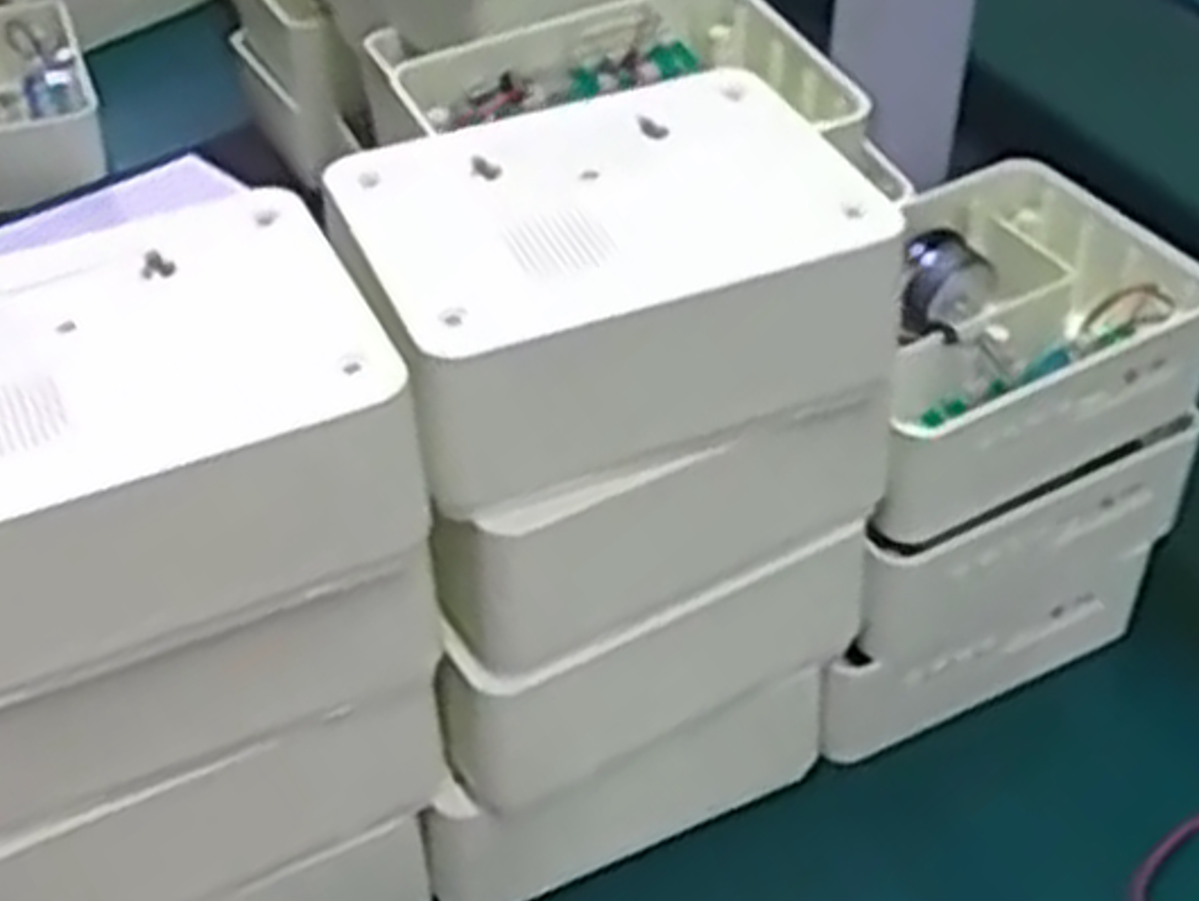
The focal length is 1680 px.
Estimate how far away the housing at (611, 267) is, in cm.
47.7
